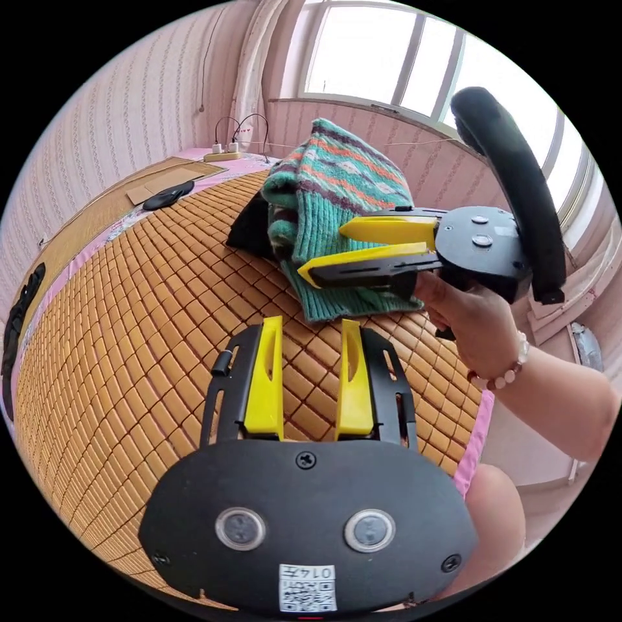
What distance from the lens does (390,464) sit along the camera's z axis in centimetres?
4.3

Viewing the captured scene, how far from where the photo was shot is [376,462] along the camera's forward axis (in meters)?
0.044

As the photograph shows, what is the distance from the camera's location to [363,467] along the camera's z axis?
0.043 m
